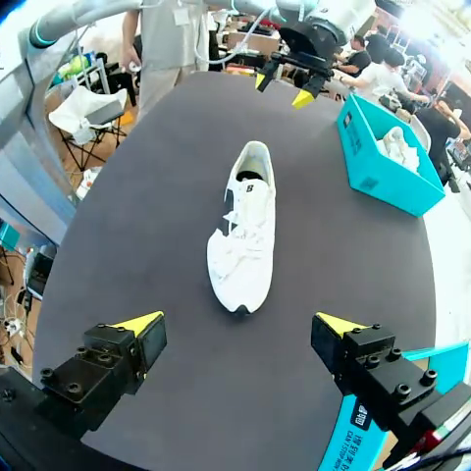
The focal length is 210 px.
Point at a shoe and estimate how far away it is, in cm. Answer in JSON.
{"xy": [245, 231], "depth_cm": 30.4}
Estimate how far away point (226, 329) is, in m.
0.317
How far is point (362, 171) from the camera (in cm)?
43.1
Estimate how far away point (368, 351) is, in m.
0.062
